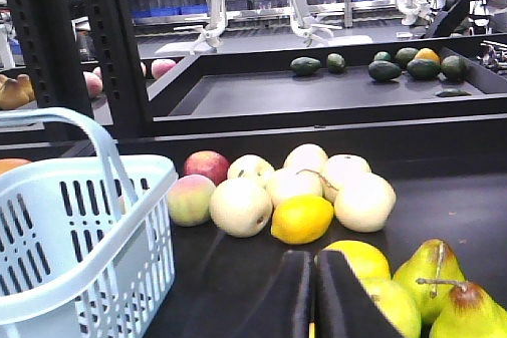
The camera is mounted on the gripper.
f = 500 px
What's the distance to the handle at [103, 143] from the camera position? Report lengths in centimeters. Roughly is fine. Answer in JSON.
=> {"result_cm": 42}
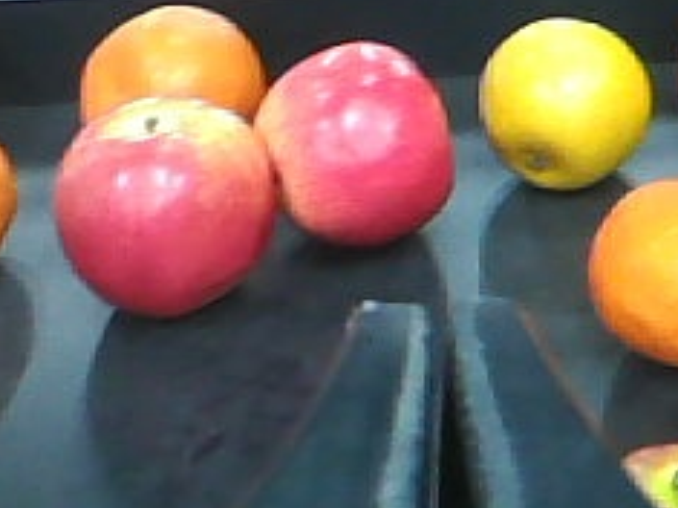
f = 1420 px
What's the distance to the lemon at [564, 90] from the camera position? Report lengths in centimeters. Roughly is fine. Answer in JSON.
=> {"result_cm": 67}
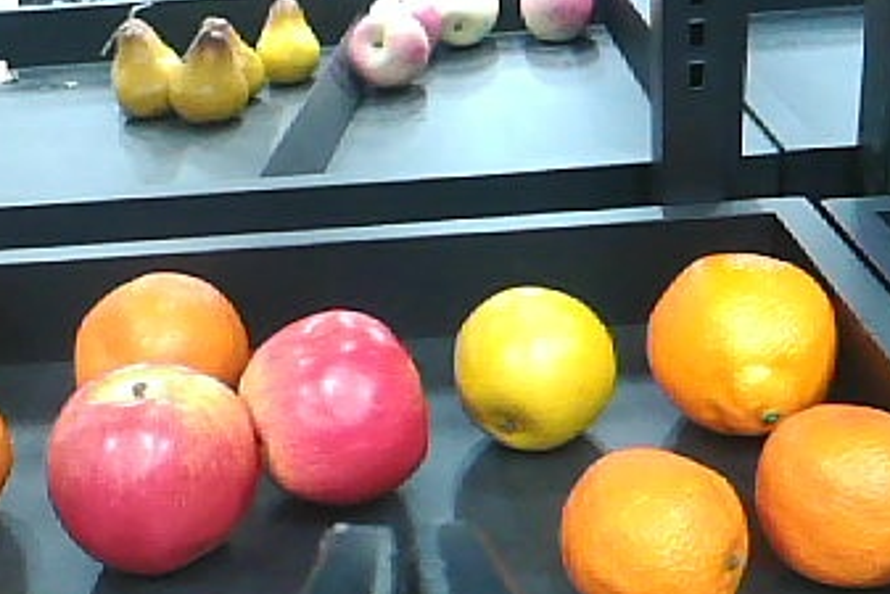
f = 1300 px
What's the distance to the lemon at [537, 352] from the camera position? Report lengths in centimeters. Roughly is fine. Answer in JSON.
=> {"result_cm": 64}
